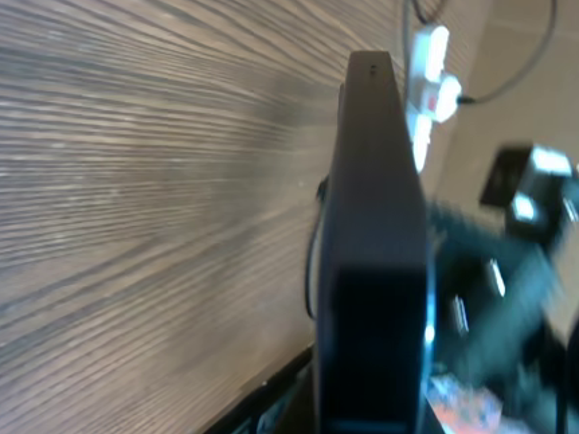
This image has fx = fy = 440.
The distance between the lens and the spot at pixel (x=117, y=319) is 26.3 cm.
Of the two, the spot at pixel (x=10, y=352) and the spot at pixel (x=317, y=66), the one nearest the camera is the spot at pixel (x=10, y=352).
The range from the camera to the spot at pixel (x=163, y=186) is 26.0 cm.
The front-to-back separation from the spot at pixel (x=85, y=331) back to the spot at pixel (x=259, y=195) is 10.3 cm.
